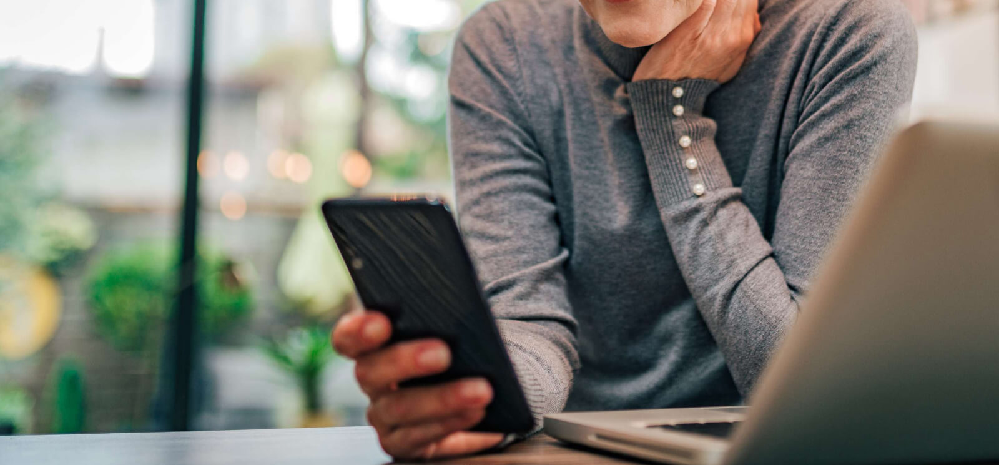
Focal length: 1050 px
Seen from the camera, the laptop keyboard @ (704, 428) lies at a depth of 26.1 in.
